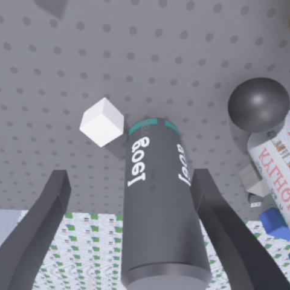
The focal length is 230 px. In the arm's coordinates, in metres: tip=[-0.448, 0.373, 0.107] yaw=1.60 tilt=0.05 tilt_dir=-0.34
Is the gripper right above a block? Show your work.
Block: at (102, 123)
Where the gripper would land: (132, 87)
Offset right in the picture ≈ -0.024 m
Offset up in the picture ≈ -0.017 m
Picture right, in the arm's axes = (cos(yaw), sin(yaw)) = (cos(1.60), sin(1.60)) = (-0.029, 1.000)
Picture up, in the arm's axes = (-sin(yaw), cos(yaw)) = (-1.000, -0.029)
Move = offset right * picture right + offset up * picture up = -0.024 * (-0.029, 1.000) + (-0.017) * (-1.000, -0.029) = (0.018, -0.024) m
New position = tip + move = (-0.448, 0.373) + (0.018, -0.024) = (-0.430, 0.349) m
Distance to move = sqrt(0.018^2 + (-0.024)^2) = 0.030 m
Lined up (within 0.02 m)? 0.030 >= 0.02, so no
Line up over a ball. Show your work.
Ball: at (259, 104)
Where the gripper would land: (132, 87)
Offset right in the picture ≈ 0.089 m
Offset up in the picture ≈ 0.007 m (measured parallel to the ground, though from here the point appears below the landing spot)
Picture right, in the arm's axes = (cos(yaw), sin(yaw)) = (cos(1.60), sin(1.60)) = (-0.029, 1.000)
Picture up, in the arm's axes = (-sin(yaw), cos(yaw)) = (-1.000, -0.029)
Move = offset right * picture right + offset up * picture up = 0.089 * (-0.029, 1.000) + 0.007 * (-1.000, -0.029) = (-0.010, 0.089) m
New position = tip + move = (-0.448, 0.373) + (-0.010, 0.089) = (-0.458, 0.462) m
Distance to move = sqrt((-0.010)^2 + 0.089^2) = 0.090 m
Lined up to begin with (within 0.02 m)? 0.090 >= 0.02, so no
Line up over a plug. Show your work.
Plug: at (255, 200)
Where the gripper would land: (132, 87)
Offset right in the picture ≈ 0.156 m
Offset up in the picture ≈ -0.152 m
Picture right, in the arm's axes = (cos(yaw), sin(yaw)) = (cos(1.60), sin(1.60)) = (-0.029, 1.000)
Picture up, in the arm's axes = (-sin(yaw), cos(yaw)) = (-1.000, -0.029)
Move = offset right * picture right + offset up * picture up = 0.156 * (-0.029, 1.000) + (-0.152) * (-1.000, -0.029) = (0.147, 0.160) m
New position = tip + move = (-0.448, 0.373) + (0.147, 0.160) = (-0.301, 0.533) m
Distance to move = sqrt(0.147^2 + 0.160^2) = 0.217 m
Lined up to begin with (within 0.02 m)? 0.217 >= 0.02, so no
